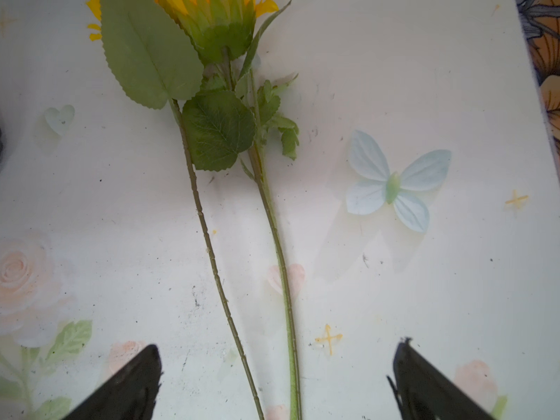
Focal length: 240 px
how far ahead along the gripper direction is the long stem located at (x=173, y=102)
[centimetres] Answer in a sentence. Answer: The approach depth from the fingertips to the long stem located at (x=173, y=102) is about 16.6 cm.
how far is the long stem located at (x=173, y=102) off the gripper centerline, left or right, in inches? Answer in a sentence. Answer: Lining my fingers up with the long stem located at (x=173, y=102) takes a sideways move of 3.6 in to the left.
